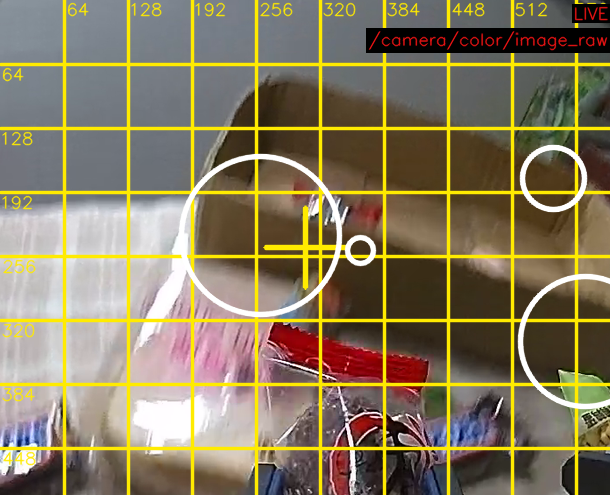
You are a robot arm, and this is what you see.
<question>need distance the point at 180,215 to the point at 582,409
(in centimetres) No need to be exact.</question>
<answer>25</answer>
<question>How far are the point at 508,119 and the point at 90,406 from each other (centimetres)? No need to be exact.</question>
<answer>91</answer>
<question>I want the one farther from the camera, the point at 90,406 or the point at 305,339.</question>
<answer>point at 90,406</answer>
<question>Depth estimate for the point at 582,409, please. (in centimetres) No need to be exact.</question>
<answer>15</answer>
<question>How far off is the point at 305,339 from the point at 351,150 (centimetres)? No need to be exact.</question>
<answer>27</answer>
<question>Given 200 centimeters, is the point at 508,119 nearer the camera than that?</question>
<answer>yes</answer>
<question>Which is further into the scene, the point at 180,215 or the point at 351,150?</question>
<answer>point at 351,150</answer>
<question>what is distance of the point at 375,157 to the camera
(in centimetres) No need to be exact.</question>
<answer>40</answer>
